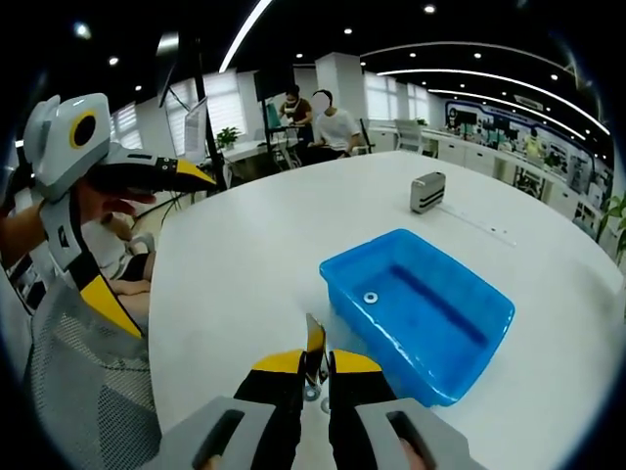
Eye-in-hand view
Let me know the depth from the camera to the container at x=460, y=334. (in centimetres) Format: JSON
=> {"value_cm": 15.9}
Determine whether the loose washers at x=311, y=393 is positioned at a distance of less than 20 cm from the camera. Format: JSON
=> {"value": true}
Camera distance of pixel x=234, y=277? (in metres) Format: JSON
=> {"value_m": 0.272}
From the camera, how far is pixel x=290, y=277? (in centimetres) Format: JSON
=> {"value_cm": 26.3}
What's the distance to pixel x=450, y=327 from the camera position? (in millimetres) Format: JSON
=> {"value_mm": 168}
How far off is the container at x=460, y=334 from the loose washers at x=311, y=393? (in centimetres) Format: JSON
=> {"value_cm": 15.5}
